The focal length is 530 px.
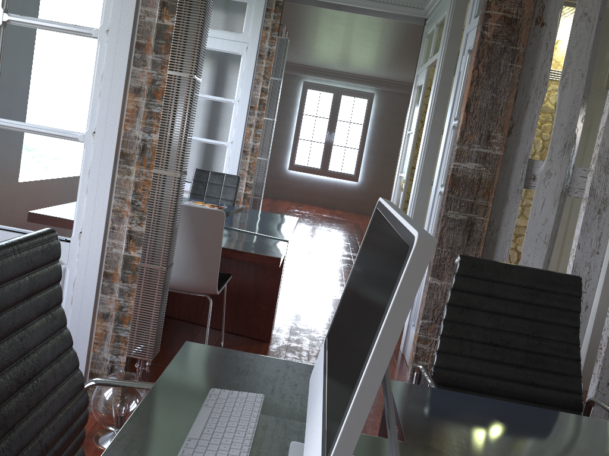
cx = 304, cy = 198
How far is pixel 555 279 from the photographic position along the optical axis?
1.75 meters

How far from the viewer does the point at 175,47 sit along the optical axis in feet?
6.85

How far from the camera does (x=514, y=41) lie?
1.96 meters

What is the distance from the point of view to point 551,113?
5429mm

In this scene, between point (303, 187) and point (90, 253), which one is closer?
point (90, 253)

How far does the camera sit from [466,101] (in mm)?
1989

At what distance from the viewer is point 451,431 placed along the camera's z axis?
1.15 meters

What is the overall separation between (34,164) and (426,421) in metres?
1.87

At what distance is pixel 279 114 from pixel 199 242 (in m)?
9.40

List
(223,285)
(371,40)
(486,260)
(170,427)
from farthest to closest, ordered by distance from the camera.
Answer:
1. (371,40)
2. (223,285)
3. (486,260)
4. (170,427)

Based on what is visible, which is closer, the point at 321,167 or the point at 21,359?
the point at 21,359

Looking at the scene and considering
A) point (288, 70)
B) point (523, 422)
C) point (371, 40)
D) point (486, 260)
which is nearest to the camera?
point (523, 422)

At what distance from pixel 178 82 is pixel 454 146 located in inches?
44.5

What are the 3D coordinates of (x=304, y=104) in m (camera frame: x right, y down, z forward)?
(-0.01, -2.08, 11.58)

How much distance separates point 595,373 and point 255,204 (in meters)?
3.63

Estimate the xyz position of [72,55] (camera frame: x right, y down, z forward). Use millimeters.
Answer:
(-957, -591, 2171)

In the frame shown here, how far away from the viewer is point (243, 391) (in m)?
1.17

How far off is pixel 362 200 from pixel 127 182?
988 centimetres

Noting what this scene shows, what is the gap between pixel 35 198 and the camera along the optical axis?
2.24 metres

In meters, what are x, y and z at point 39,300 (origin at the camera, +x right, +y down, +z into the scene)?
(-0.54, 0.21, 1.07)

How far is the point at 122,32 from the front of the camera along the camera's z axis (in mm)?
2127

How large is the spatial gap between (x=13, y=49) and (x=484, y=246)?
81.8 inches

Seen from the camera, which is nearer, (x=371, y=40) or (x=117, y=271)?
(x=117, y=271)
